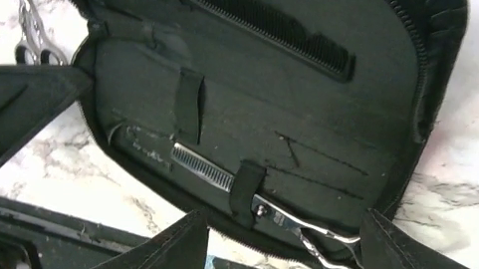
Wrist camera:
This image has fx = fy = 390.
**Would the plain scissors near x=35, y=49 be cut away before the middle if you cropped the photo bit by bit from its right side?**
no

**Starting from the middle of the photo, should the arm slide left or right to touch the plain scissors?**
left

